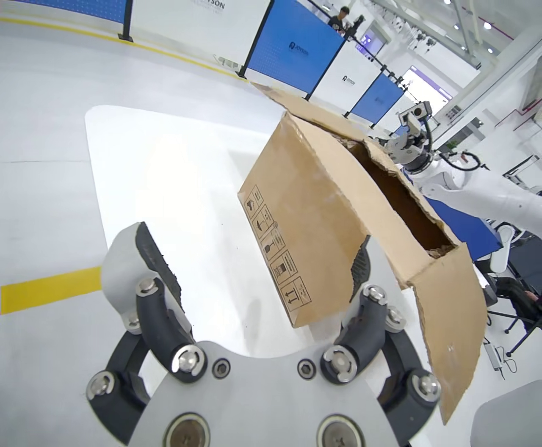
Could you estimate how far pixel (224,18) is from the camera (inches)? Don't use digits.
Eighty-six inches

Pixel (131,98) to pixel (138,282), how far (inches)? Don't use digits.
Seventy-five inches

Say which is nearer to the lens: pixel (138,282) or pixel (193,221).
Pixel (138,282)

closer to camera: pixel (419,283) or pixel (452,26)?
Pixel (419,283)

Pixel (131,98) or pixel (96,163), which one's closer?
Pixel (96,163)

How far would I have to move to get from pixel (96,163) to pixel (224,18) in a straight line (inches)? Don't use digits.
One hundred twenty inches

